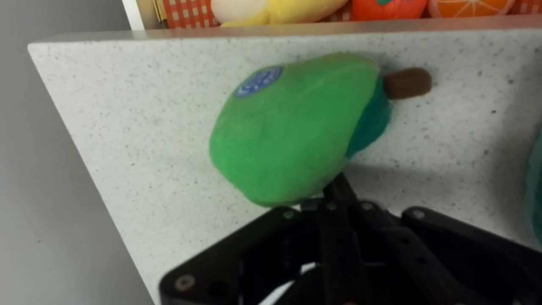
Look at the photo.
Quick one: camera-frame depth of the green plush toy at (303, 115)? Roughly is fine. The green plush toy at (303, 115) sits about 13 centimetres away.
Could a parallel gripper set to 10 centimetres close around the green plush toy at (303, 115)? Yes
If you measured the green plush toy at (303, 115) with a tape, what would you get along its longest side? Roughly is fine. Roughly 8 centimetres at its longest.
